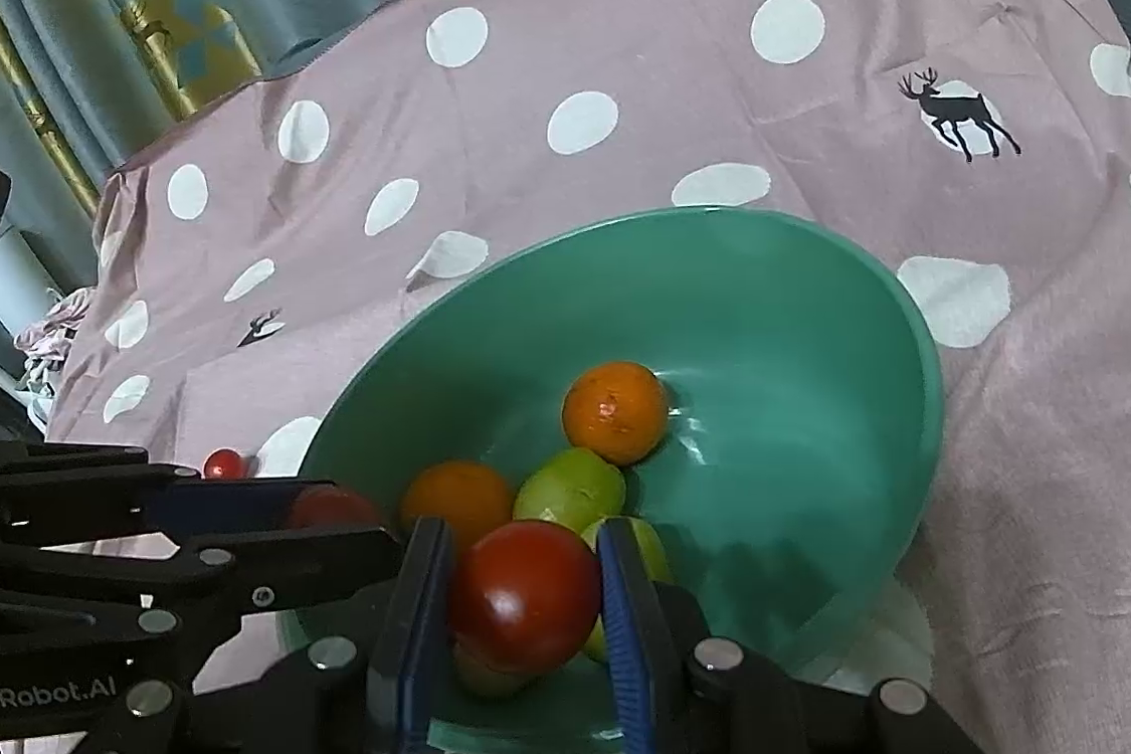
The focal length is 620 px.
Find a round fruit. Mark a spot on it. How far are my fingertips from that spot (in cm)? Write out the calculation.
Where the fingertips would meet: pixel (536, 551), depth ≈ 12.9 cm
Round fruit: pixel (613, 411), depth ≈ 23.2 cm
Ahead = object depth − fingertip depth = 23.2 − 12.9 = 10.3 cm
Right of the fingertips ≈ 3.0 cm
Down from the fingertips ≈ -2.5 cm
Total distance = √(ahead² + right² + down²) = √(10.3² + 3.0² + (-2.5)²) = 11.0 cm
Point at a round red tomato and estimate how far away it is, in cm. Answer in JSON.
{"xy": [524, 597], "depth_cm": 10.0}
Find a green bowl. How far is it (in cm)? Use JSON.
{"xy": [786, 485], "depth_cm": 20.6}
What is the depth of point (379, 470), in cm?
23.6
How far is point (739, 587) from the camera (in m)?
0.188
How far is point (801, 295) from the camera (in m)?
0.203
